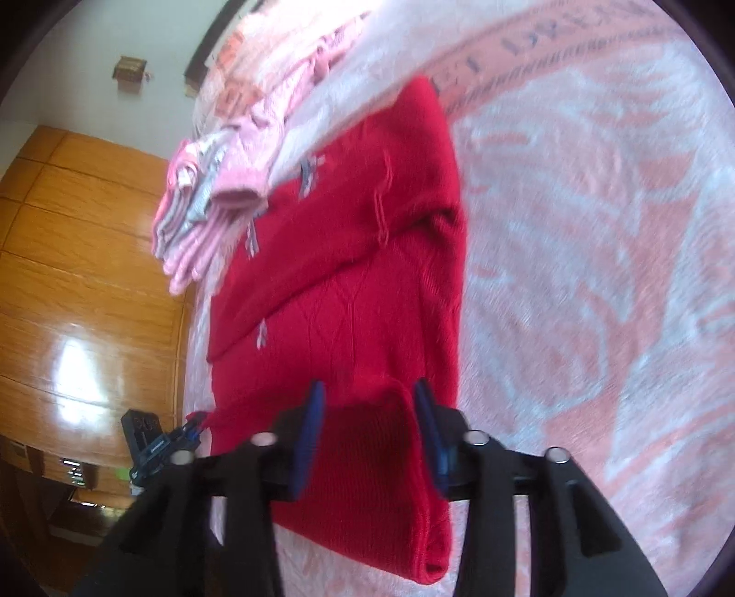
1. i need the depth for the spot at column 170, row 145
154.2 cm
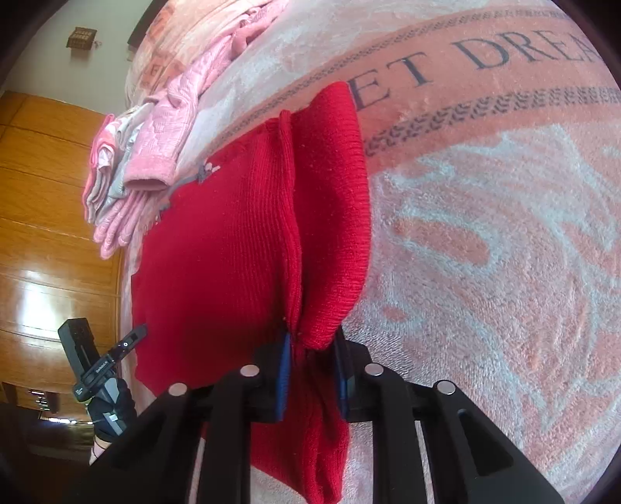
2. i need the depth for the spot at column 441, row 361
8.0 cm
